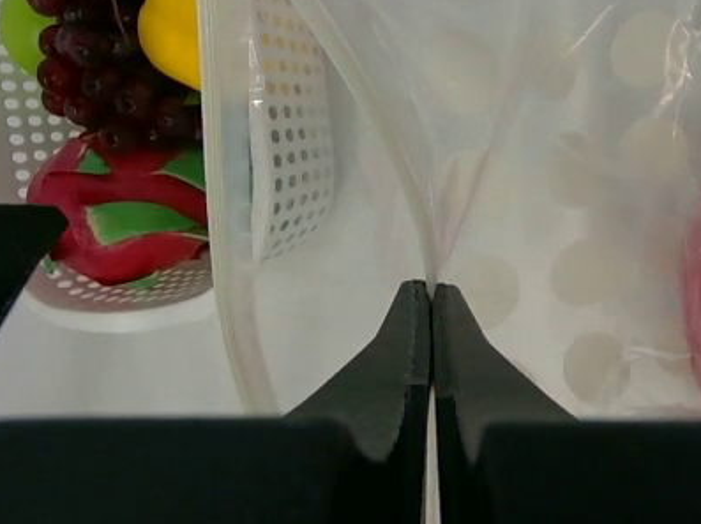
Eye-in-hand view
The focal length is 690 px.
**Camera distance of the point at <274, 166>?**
30.5 centimetres

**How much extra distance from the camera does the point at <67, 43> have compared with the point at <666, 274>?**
8.2 centimetres

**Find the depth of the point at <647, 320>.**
29.8 centimetres

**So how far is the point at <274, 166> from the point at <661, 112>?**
17.0 centimetres

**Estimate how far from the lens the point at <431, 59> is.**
33.3 centimetres

